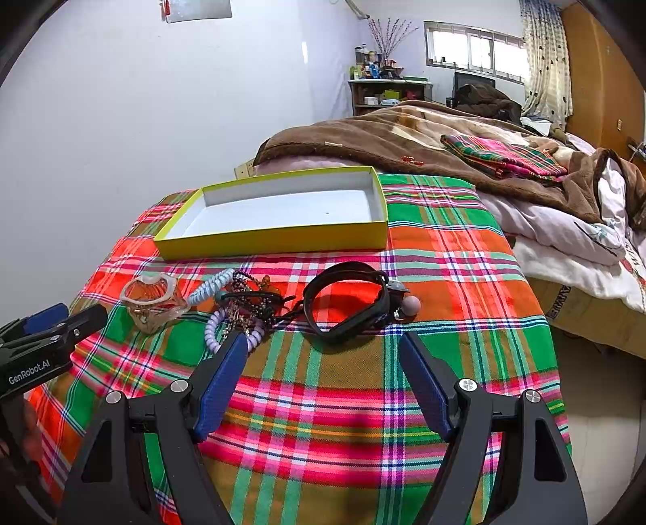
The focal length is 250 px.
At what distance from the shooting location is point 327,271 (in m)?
0.190

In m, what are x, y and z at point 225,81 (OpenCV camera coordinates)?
(-0.469, -0.926, 0.886)

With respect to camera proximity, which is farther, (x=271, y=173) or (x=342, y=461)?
(x=271, y=173)

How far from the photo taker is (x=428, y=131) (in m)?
0.699

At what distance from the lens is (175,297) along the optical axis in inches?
7.59

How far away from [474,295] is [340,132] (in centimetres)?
52.5

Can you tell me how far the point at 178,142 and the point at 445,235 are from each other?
1.078 meters

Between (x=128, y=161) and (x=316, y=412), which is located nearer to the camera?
(x=316, y=412)

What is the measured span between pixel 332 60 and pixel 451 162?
5.857 feet

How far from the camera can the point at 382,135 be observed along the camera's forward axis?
585 millimetres

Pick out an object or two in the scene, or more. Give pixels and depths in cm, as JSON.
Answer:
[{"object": "grey bead", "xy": [412, 304], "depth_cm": 17.6}]

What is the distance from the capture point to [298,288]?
217 millimetres

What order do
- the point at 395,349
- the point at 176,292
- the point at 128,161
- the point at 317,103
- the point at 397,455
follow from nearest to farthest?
the point at 397,455
the point at 395,349
the point at 176,292
the point at 128,161
the point at 317,103

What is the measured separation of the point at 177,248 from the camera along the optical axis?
26.1 centimetres

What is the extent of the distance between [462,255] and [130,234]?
0.514 m

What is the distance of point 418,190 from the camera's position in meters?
0.329

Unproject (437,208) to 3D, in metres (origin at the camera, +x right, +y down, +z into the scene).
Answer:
(0.150, -0.081, 0.290)

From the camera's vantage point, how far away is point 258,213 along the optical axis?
0.326 metres
